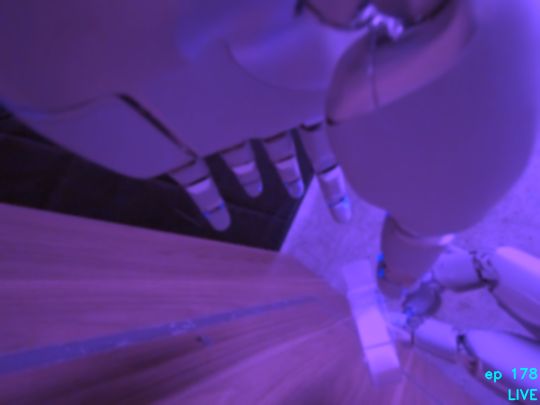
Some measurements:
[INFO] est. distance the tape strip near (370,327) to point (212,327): 9.7 in.
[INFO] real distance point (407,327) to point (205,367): 8.8 in.
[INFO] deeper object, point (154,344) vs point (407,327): Point (154,344).
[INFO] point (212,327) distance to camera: 14.4 in.
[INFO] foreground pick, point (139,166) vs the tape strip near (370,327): Point (139,166).
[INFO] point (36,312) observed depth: 10.6 in.
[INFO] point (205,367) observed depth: 11.7 in.
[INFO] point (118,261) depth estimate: 15.9 in.
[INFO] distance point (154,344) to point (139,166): 10.8 in.
